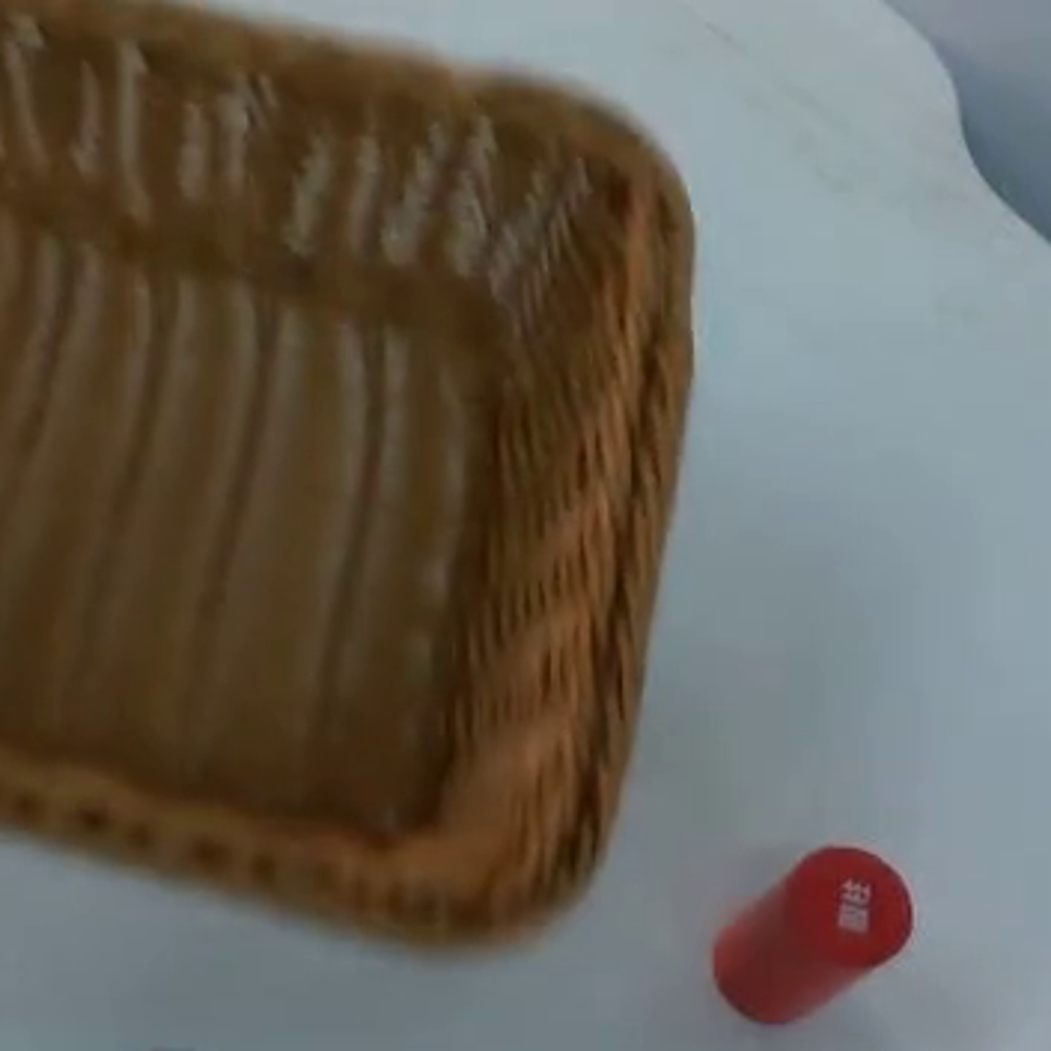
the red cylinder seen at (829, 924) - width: 2.7 cm
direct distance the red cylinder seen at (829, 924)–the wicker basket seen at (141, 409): 22.3 cm
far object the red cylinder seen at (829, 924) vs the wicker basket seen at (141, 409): The wicker basket
